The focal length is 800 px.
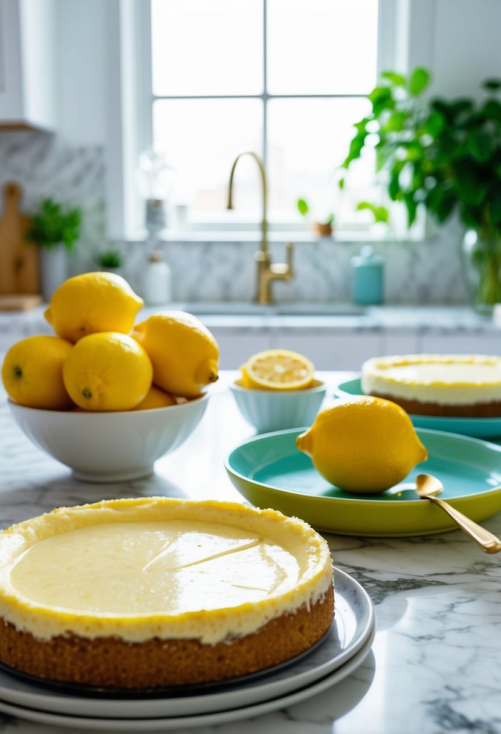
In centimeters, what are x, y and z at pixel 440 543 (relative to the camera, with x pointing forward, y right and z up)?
(81, 19, -18)

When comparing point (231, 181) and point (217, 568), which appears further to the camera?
point (231, 181)

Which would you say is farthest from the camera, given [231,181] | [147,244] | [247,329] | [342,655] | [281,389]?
[147,244]

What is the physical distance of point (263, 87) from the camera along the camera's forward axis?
3.57 meters

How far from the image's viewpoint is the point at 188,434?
40.1 inches

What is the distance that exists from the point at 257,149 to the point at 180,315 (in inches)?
110

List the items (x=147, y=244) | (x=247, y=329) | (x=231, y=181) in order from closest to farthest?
1. (x=231, y=181)
2. (x=247, y=329)
3. (x=147, y=244)

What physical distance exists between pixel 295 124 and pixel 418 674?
3331 millimetres

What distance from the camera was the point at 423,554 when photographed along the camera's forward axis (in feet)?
2.55

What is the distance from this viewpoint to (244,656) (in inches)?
19.9

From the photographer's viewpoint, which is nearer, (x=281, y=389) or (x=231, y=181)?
(x=281, y=389)

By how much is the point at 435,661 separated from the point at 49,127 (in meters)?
3.15

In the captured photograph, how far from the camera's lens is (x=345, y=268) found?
138 inches

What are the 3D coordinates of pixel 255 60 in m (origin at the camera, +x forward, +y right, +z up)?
(3.56, 0.02, 1.37)

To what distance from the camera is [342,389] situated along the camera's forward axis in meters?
1.36

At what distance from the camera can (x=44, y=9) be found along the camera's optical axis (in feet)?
10.5

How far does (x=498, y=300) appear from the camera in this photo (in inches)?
119

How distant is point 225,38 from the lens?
3.56 meters

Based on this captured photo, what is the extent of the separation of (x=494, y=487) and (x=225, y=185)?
2957 millimetres

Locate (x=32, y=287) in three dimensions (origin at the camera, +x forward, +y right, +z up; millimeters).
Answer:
(3475, -942, 347)

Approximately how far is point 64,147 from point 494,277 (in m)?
1.88

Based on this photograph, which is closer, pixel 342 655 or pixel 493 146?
pixel 342 655

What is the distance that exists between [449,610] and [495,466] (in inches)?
14.6
